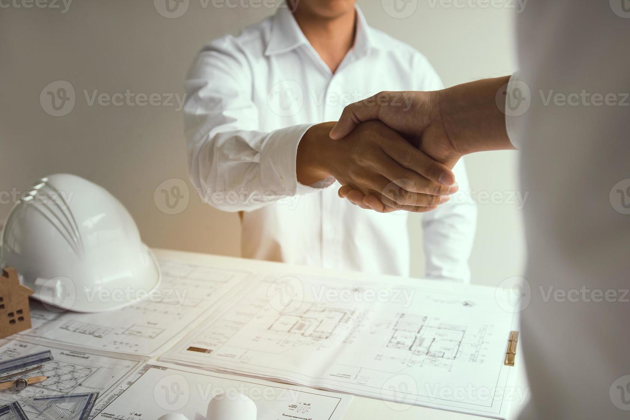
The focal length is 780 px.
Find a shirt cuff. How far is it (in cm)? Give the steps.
Location: (517, 108)
Endpoints: (514, 147), (518, 72)
Span in pixels = sqrt((518 - 514)**2 + (147 - 72)**2) = 75 px
Actual span ~ 6.9 cm
Distance from the camera = focal length * actual span / span in pixels = 780 * 6.9 / 75 = 71.8 cm
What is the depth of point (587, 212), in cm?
60.5
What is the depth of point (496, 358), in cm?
88.1
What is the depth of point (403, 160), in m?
0.867
